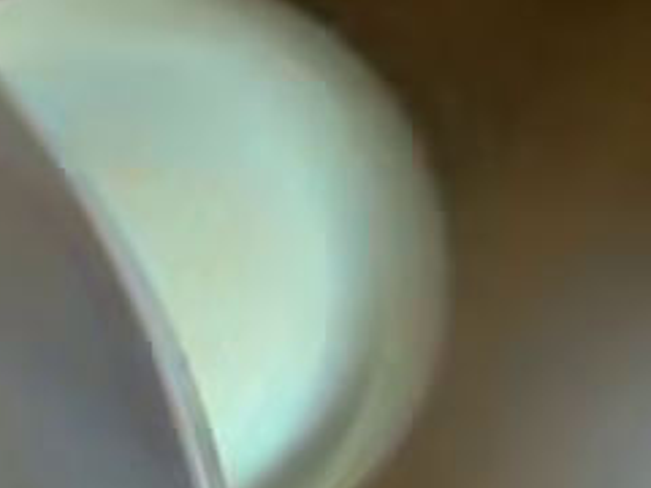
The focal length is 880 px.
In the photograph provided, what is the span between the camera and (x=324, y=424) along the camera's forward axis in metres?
0.281

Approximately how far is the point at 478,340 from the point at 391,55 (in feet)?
0.332

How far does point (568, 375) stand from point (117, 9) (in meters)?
0.189

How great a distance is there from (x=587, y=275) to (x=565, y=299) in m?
0.011

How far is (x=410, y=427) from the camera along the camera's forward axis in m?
0.286

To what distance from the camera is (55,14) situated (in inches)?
11.05

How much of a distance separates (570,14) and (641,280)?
0.095m

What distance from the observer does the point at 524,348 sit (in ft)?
0.969

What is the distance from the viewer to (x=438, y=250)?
0.298 m

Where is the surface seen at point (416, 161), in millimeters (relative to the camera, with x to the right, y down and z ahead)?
(29, -27, 304)

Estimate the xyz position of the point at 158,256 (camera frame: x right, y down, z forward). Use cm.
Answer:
(-5.5, 0.4, 28.6)

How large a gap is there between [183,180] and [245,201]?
0.022 metres

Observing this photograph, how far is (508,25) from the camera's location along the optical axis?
0.316 meters

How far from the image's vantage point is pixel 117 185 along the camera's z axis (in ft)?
0.941

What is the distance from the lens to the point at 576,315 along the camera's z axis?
0.981 ft

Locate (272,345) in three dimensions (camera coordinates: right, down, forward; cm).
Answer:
(-1.8, 3.3, 28.4)

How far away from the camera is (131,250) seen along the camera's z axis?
282mm

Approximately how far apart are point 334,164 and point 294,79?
3.1 centimetres
